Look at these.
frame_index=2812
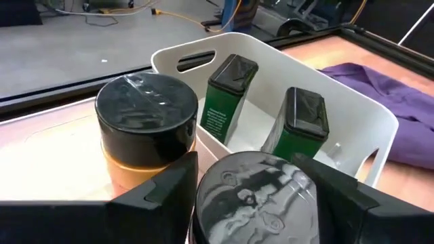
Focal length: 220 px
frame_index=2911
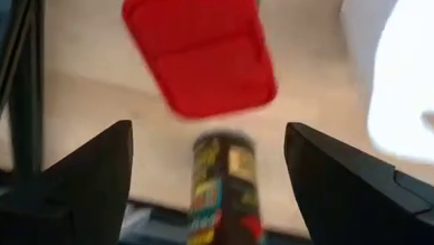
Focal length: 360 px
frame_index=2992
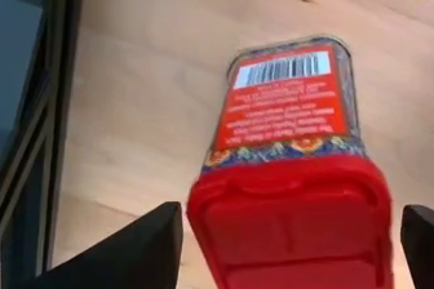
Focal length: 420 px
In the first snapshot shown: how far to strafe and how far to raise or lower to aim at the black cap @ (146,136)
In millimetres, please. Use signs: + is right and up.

(-40, +20)

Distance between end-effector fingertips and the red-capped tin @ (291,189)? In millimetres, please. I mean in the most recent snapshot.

26

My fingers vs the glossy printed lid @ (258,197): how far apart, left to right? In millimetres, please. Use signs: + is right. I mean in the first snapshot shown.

+4

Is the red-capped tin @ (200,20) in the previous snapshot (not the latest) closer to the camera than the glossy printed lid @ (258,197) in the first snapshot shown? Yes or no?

No.

